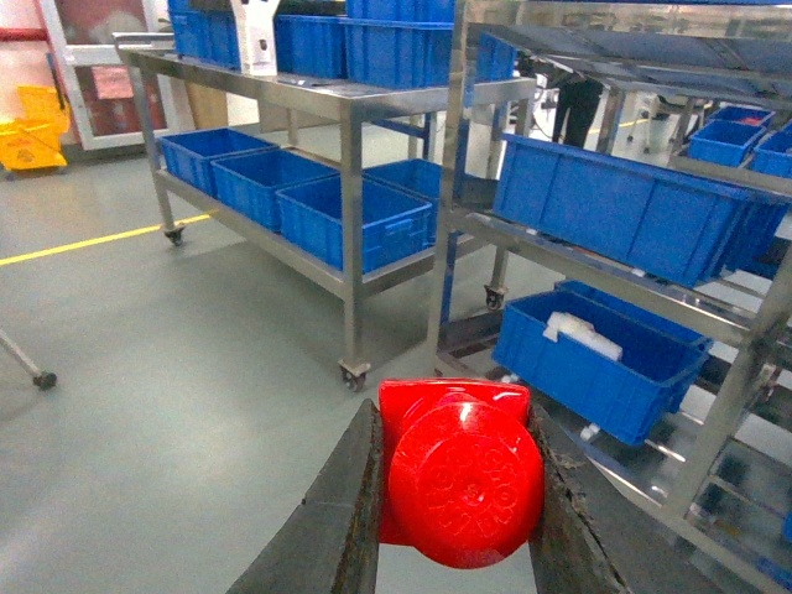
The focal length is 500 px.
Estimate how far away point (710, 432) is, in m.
0.853
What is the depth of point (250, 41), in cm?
151.6
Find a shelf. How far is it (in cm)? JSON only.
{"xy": [353, 186], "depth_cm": 124.8}
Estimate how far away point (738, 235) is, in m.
0.858
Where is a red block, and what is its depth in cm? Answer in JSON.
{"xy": [460, 475], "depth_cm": 7.7}
